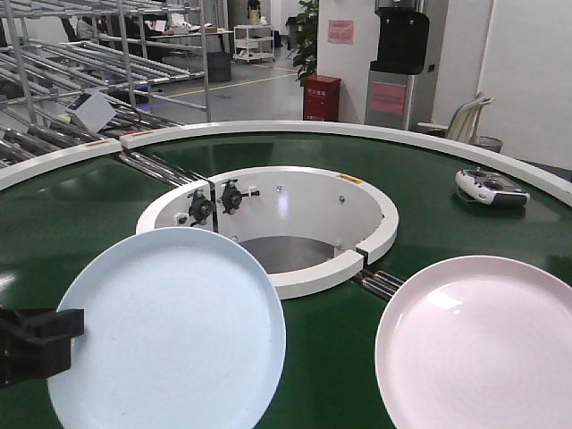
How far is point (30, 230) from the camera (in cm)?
107.8
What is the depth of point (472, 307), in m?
0.391
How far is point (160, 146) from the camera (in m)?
1.683
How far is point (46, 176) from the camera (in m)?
1.388
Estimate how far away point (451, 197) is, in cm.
125.7
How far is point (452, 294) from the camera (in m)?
0.402
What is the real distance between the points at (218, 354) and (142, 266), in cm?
10.2
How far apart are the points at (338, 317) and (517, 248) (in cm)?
49.5
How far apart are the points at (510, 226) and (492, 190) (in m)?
0.120
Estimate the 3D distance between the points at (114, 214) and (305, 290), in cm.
60.7
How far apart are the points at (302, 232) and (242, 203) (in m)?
0.221
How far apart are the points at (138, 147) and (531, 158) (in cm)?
290.4
